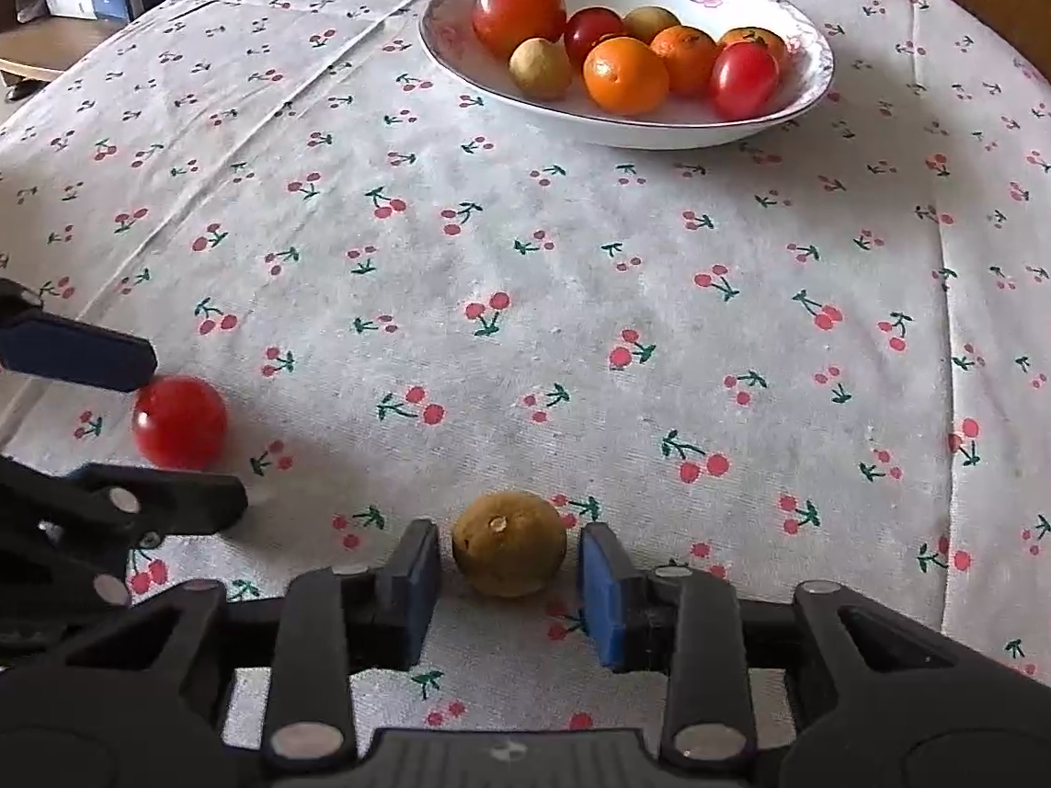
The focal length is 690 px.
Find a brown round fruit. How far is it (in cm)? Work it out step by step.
Pixel: (509, 543)
Edge pixels: (452, 549), (566, 542)
Apparent span = sqrt((566 - 452)^2 + (549 - 542)^2) = 114 px
True span: about 2.5 cm
Distance from the camera = focal length * true span / apparent span = 690 * 2.5 / 114 = 15.1 cm
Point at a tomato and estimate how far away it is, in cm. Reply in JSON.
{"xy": [178, 421], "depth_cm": 17.1}
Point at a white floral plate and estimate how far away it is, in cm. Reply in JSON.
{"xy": [816, 80], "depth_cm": 24.7}
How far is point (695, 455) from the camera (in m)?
0.18
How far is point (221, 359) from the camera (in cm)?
20.8
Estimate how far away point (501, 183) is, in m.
0.26
